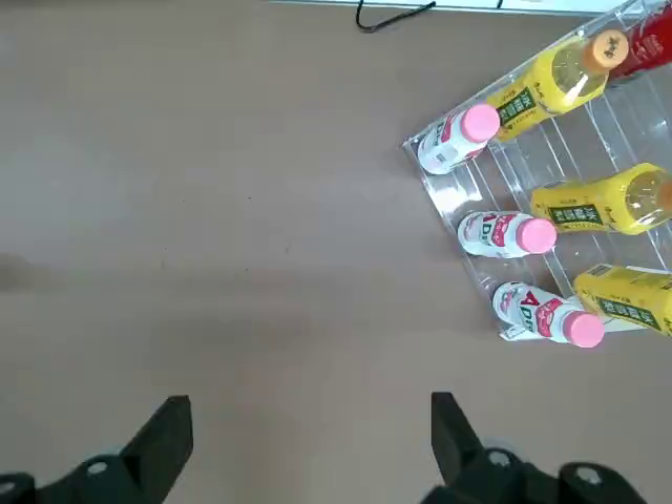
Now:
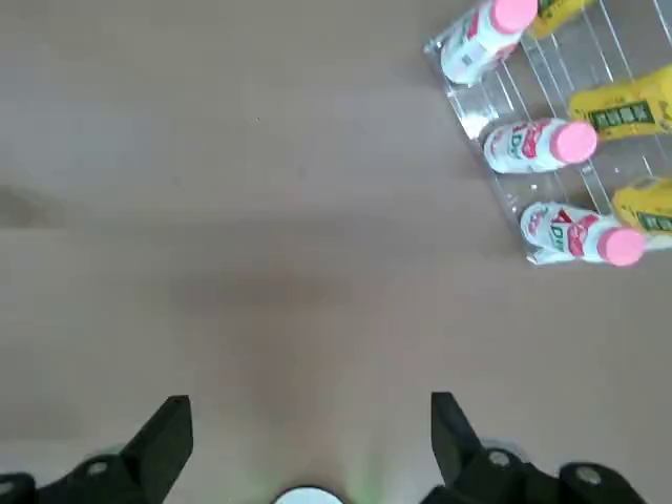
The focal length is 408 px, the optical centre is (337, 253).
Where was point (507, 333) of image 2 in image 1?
[483, 408]
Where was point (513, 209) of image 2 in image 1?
[486, 287]
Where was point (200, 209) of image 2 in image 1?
[186, 279]
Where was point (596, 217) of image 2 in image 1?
[560, 301]
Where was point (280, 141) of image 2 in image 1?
[269, 218]
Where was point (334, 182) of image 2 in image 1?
[318, 258]
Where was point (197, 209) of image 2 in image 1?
[184, 279]
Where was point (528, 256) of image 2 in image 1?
[500, 333]
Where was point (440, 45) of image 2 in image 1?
[417, 141]
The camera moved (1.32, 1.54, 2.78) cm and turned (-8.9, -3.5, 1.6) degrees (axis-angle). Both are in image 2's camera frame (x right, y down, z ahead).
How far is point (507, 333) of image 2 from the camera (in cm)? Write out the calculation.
Match in image 1: (483, 408)
Lens distortion: small
With the camera's turn undone = (483, 408) rotated by (8.9, 3.5, -1.6) degrees = (508, 337)
Shift in y = 337 - 333 = 4 px, too small to triangulate
Estimated depth ~ 64.8 cm
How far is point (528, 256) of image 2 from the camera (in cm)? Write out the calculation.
Match in image 1: (500, 333)
Lens distortion: small
With the camera's turn undone = (500, 333) rotated by (8.9, 3.5, -1.6) degrees = (528, 265)
Shift in y = 265 - 256 = 9 px, too small to triangulate
Estimated depth ~ 61.6 cm
